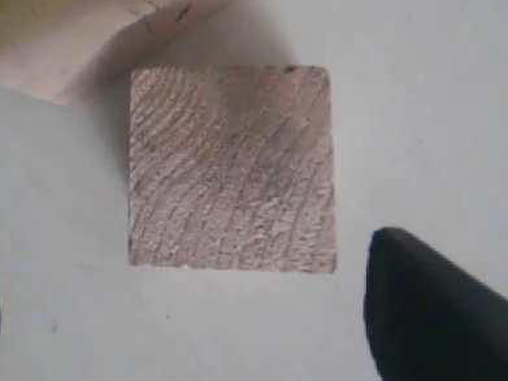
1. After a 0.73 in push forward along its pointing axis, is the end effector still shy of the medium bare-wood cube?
Yes.
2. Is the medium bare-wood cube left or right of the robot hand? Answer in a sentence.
I'm going with right.
